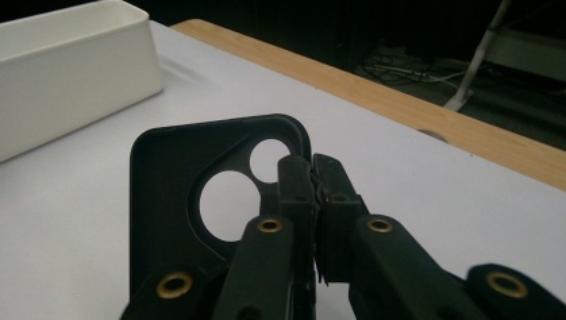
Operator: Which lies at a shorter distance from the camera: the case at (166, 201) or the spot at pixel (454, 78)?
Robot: the case at (166, 201)
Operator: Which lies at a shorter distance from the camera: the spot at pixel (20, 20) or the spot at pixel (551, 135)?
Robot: the spot at pixel (20, 20)
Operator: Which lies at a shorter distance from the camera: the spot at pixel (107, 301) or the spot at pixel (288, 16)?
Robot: the spot at pixel (107, 301)
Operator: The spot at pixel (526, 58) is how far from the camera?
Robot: 1.31 m
